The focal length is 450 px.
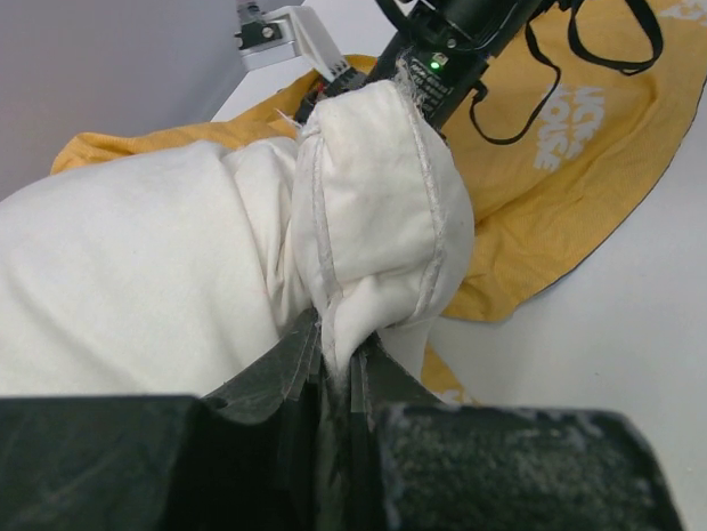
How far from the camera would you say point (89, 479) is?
30mm

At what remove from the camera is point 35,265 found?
13.5 cm

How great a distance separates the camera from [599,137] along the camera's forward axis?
15.68 inches

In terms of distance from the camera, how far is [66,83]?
0.474 meters

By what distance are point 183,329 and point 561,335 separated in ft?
1.019

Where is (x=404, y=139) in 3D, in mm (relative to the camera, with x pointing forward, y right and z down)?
(103, 12, -29)

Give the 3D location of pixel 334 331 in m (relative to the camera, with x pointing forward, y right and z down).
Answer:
(0.102, -0.004, 0.016)

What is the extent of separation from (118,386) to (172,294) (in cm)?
2.9

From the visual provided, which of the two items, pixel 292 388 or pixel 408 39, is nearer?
pixel 292 388

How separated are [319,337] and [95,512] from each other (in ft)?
0.277

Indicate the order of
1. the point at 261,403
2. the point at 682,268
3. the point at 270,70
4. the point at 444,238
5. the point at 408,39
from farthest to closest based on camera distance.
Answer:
the point at 270,70, the point at 682,268, the point at 408,39, the point at 444,238, the point at 261,403

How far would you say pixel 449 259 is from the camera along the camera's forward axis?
0.112 meters

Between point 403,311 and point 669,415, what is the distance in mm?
304

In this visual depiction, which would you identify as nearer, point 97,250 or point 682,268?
point 97,250

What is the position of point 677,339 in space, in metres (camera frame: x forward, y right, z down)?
(0.326, 0.245, 0.056)

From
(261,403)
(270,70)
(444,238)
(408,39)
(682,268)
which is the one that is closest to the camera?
(261,403)

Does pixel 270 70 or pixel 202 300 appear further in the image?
pixel 270 70

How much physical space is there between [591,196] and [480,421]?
404mm

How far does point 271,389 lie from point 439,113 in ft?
0.719

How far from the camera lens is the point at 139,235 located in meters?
0.137

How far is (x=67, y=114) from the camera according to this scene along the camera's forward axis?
0.484 meters

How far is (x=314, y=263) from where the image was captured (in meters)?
0.102

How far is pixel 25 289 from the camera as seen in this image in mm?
131
